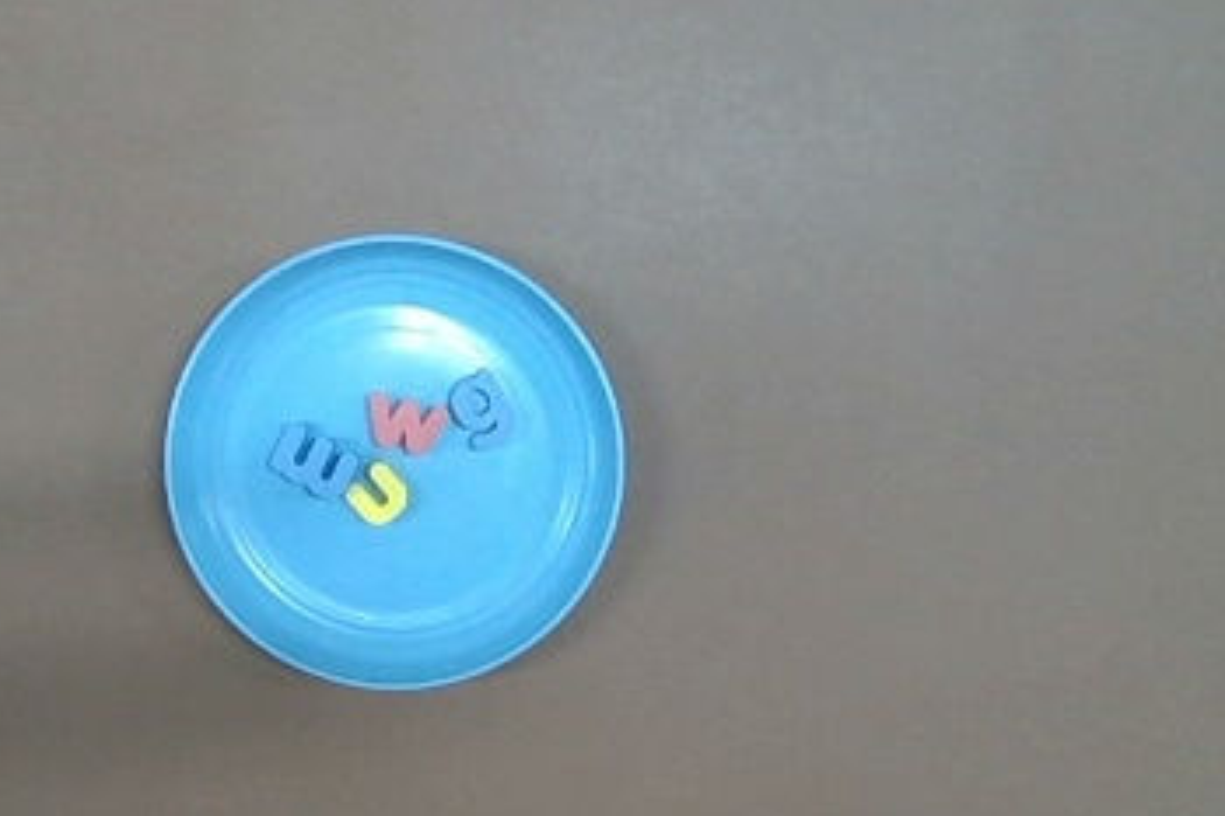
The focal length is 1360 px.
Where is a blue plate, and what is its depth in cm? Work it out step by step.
Location: (397, 446)
Endpoints: (166, 462), (621, 462)
Size in pixels = 621 - 166 = 455 px
Physical size ~ 19.6 cm
Distance = focal length * physical size / size in pixels = 1360 * 19.6 / 455 = 58.6 cm
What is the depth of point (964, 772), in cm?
61.7
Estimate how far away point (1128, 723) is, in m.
0.613
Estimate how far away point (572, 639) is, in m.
0.612
